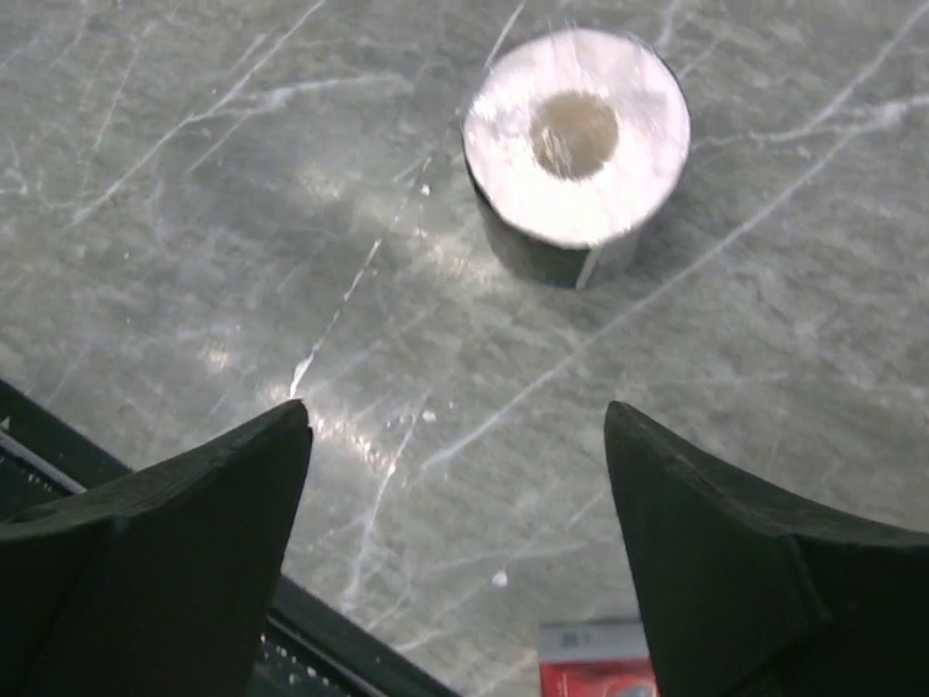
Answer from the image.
**Question:** Exercise: find the lateral displacement from the fingertips to the flat red box @ 603,667.
A. 7 cm left B. 7 cm right
**Answer:** B

